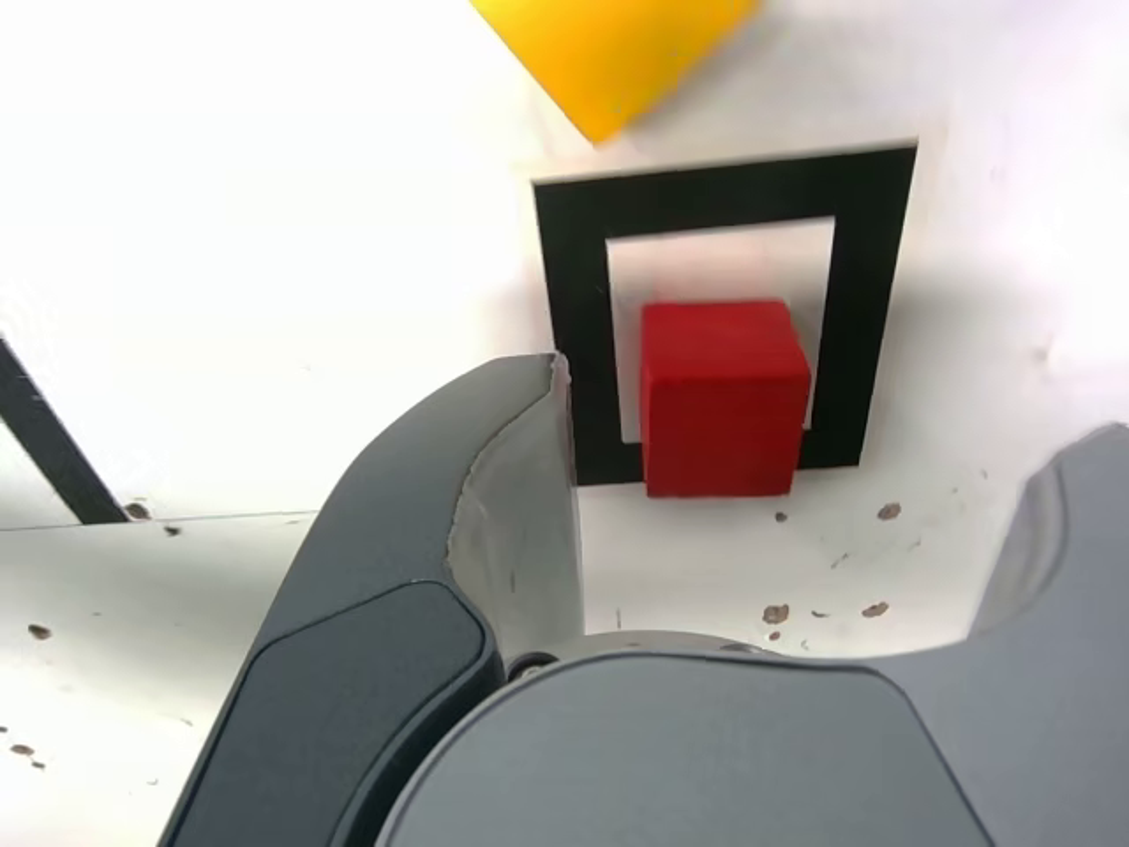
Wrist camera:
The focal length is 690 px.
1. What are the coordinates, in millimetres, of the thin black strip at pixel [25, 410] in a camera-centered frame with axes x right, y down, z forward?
(-178, -5, 227)
